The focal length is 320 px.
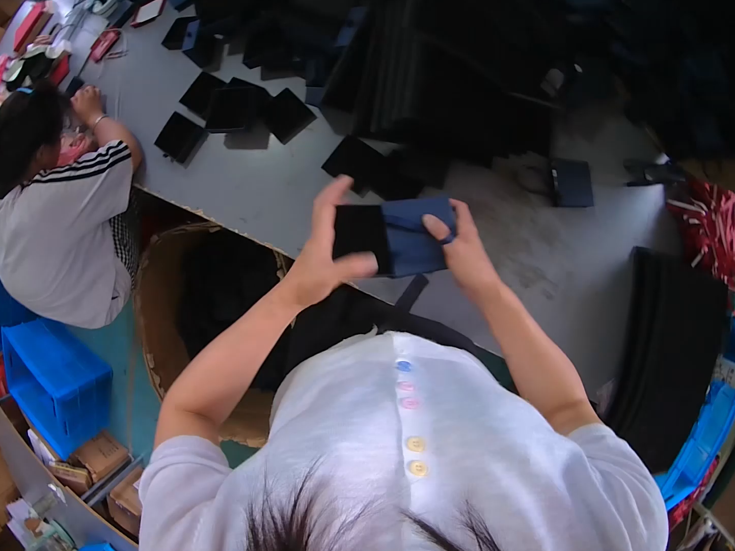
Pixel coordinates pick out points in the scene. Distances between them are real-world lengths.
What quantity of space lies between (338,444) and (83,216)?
2.295 ft

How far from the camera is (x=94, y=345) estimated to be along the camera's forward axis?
4.165 feet

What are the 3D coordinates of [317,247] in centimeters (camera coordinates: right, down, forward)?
(-5.3, -2.9, 33.3)

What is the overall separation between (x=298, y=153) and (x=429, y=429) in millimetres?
510

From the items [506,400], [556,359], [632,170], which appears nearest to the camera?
[506,400]

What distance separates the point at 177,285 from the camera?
101.9 centimetres

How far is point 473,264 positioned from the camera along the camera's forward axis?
1.141 feet

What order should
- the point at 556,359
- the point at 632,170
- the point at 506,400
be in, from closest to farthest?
1. the point at 506,400
2. the point at 556,359
3. the point at 632,170

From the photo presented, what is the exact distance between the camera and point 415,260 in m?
0.37

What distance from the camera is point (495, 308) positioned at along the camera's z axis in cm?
35.5

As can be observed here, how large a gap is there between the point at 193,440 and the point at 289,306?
17.5 centimetres

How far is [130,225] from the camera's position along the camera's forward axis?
0.74 metres

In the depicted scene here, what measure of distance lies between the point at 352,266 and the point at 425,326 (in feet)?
0.93

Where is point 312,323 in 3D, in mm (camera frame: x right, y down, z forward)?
(-90, 79, 510)

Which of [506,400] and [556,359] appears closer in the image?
[506,400]

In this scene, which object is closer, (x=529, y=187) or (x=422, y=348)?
(x=422, y=348)

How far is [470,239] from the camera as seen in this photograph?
1.184ft

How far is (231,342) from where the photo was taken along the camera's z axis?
1.040ft

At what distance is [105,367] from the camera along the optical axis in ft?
4.20

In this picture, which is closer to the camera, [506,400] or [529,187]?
[506,400]

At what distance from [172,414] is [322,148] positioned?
0.49 m

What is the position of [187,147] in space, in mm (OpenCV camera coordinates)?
(-366, -268, 535)

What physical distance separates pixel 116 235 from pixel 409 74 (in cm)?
84.1
